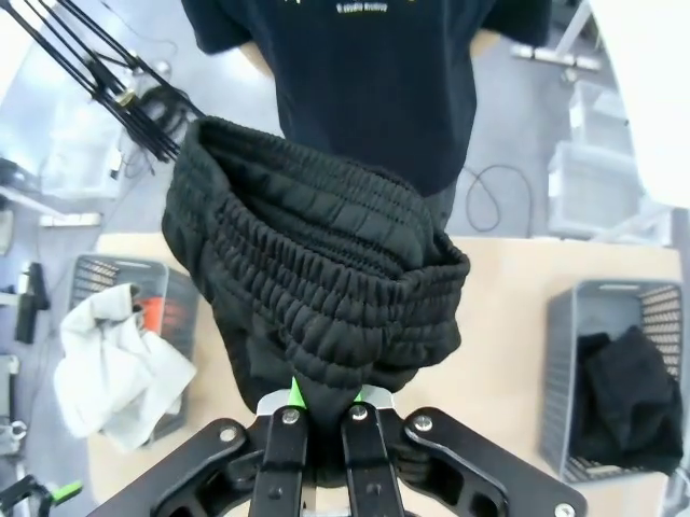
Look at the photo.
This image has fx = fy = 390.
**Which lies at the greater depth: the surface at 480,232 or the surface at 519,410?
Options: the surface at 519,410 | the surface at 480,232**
the surface at 480,232

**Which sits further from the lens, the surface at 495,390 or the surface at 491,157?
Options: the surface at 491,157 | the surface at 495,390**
the surface at 491,157

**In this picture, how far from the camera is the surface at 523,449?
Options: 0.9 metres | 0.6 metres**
0.6 metres

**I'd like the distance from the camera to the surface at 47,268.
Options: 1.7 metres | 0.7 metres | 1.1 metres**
1.7 metres

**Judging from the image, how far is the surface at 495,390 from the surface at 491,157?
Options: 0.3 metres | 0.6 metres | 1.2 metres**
1.2 metres

